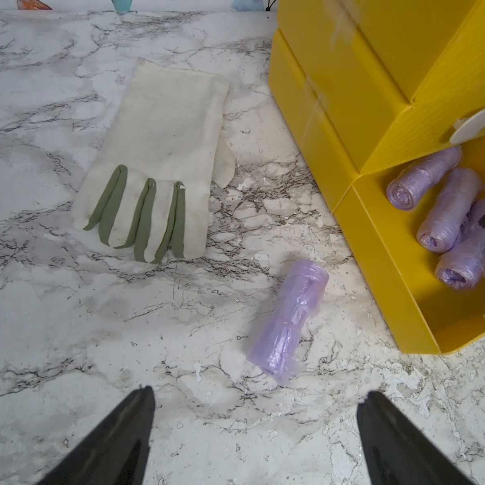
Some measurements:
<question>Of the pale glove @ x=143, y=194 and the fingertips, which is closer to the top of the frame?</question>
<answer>the pale glove @ x=143, y=194</answer>
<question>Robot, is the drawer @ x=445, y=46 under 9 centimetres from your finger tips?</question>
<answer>no</answer>
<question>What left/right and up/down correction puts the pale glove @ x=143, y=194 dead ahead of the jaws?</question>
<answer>left by 12.2 centimetres, up by 0.1 centimetres</answer>
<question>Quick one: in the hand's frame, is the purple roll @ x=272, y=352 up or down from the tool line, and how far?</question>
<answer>down by 9.3 centimetres</answer>
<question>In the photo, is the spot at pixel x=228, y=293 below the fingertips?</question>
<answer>no</answer>
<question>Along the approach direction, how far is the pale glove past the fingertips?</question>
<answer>23.2 centimetres</answer>
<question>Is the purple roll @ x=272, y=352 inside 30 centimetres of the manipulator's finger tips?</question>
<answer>yes</answer>
